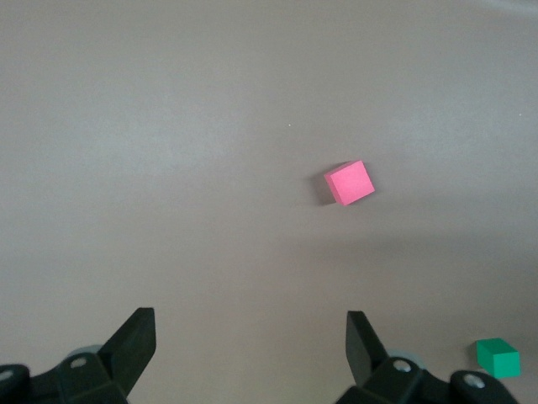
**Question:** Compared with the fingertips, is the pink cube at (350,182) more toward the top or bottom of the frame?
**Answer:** Top

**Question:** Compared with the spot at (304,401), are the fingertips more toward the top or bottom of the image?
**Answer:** Top

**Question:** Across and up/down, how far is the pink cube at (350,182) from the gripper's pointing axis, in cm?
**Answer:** Right: 14.4 cm / up: 6.8 cm

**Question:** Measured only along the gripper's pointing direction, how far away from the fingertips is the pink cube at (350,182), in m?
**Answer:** ~0.401 m

